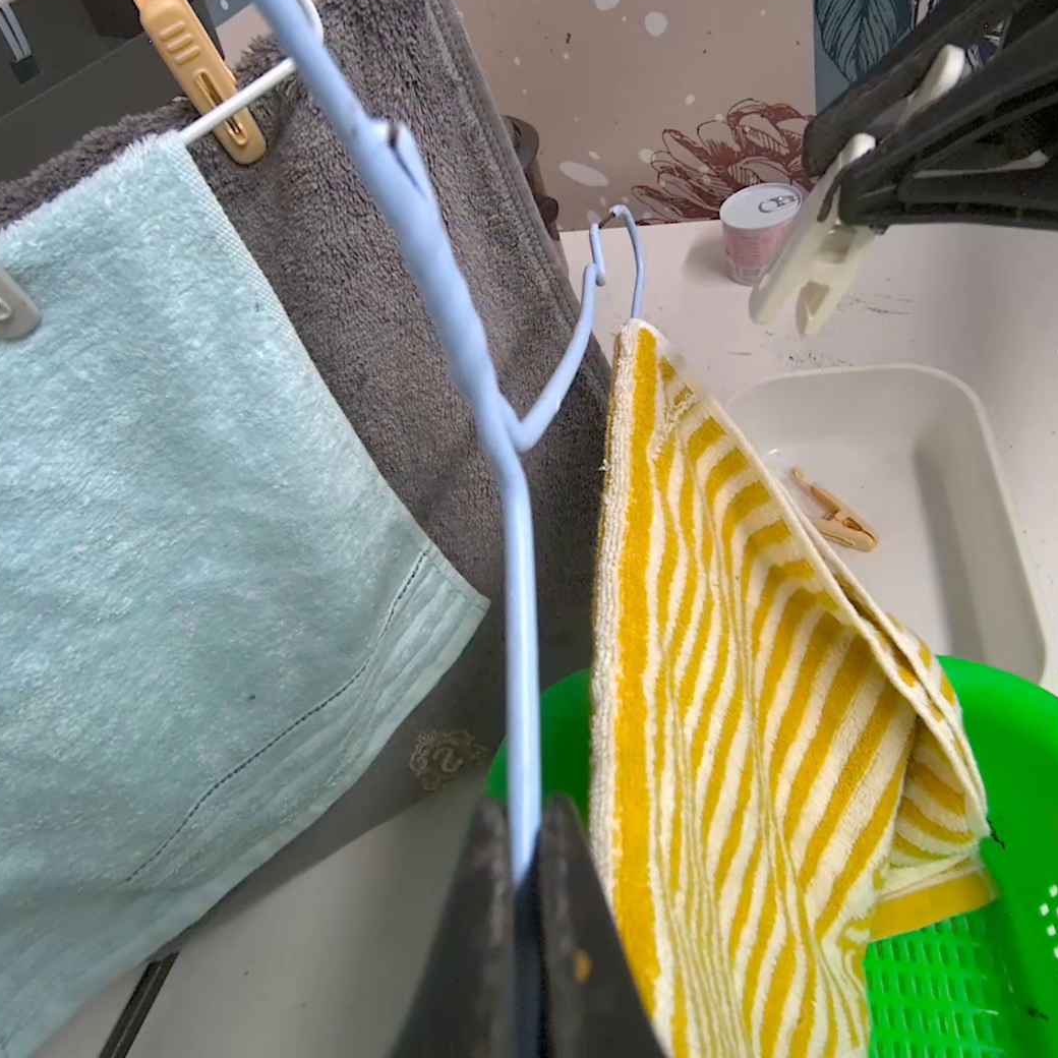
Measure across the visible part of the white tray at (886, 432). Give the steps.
Real span ≈ 22.1 cm
Edges: (827, 369), (1044, 665)
Span in the image = √((1044 - 827)² + (665 - 369)²) = 367 px
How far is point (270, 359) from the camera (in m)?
0.231
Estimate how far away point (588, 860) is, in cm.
8.0
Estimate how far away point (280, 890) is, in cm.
42.8
